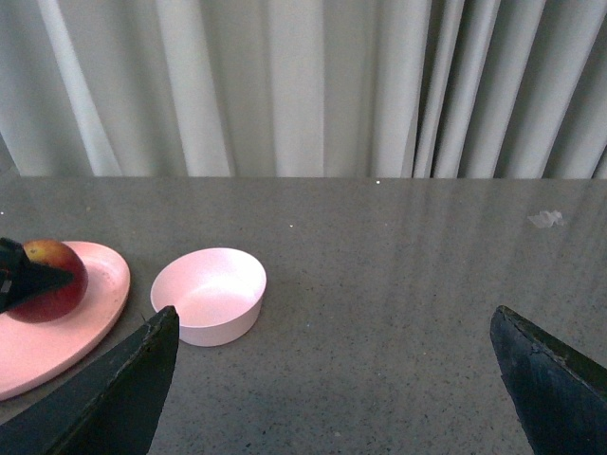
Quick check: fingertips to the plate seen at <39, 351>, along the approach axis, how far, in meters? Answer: 0.188m
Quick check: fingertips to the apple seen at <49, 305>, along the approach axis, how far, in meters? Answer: 0.214m
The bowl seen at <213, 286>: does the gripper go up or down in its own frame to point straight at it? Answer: down
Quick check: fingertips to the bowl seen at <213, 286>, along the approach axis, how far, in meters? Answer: 0.286m
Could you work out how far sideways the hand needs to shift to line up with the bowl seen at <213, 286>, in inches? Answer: left 4.6in
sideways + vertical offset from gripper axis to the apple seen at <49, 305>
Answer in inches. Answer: left 10.5in and down 7.3in
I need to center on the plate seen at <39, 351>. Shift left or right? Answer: left
